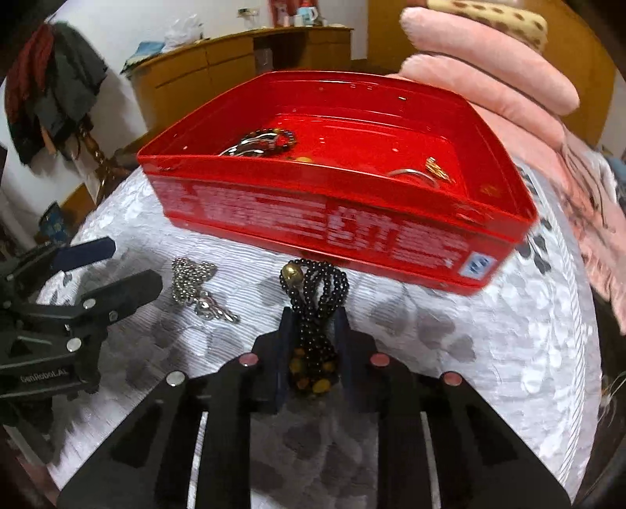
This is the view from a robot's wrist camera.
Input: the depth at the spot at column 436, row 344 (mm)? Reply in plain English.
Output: The camera is separated from the spot at column 436, row 344 by 114 mm.
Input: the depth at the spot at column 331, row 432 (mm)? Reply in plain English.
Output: The camera is separated from the spot at column 331, row 432 by 91 mm.
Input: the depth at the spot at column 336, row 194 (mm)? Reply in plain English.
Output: The camera is separated from the spot at column 336, row 194 by 101 mm.
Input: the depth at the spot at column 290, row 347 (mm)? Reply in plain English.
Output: The camera is separated from the spot at column 290, row 347 by 95 mm.
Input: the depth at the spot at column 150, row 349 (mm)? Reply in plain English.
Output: The camera is separated from the spot at column 150, row 349 by 114 mm.
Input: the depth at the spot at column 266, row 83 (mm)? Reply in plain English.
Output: The camera is separated from the spot at column 266, row 83 by 245 mm.
